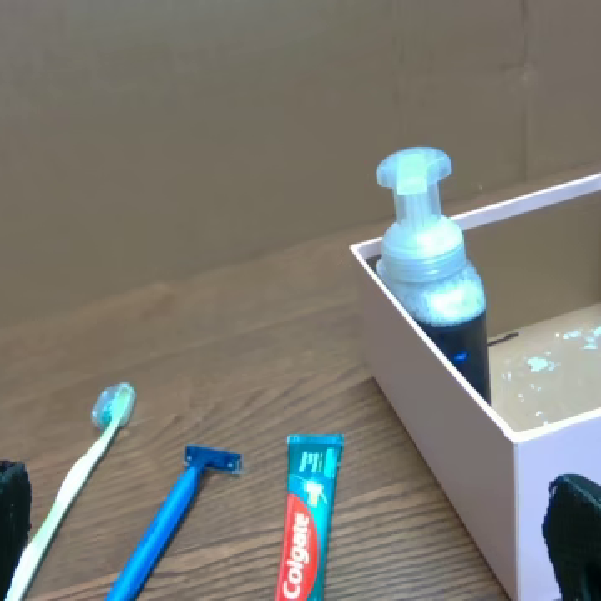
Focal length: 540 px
<question>With y growing downward, would a filter keeping objects whose y is greater than the y of the bottle located at (426, 272) keep the teal toothpaste tube?</question>
<answer>yes</answer>
<question>Which edge of the image, left or right, should be trimmed inward to remove the bottle located at (426, 272) while keeping the teal toothpaste tube?</question>
<answer>right</answer>
<question>In pixel coordinates, is x of the bottle located at (426, 272) minus x of the teal toothpaste tube positive or negative?</question>
<answer>positive</answer>
<question>If the photo were rotated 90 degrees clockwise, which would be further left: the teal toothpaste tube or the bottle located at (426, 272)?</question>
<answer>the teal toothpaste tube</answer>
